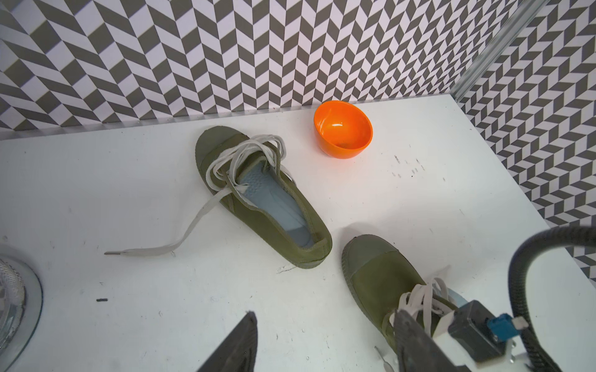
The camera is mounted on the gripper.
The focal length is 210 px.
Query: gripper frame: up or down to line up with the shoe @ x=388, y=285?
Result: down
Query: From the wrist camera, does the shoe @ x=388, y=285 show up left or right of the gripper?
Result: right
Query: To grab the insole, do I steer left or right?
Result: left
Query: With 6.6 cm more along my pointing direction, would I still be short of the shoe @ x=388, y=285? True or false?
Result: true
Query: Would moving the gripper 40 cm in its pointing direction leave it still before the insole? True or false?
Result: false
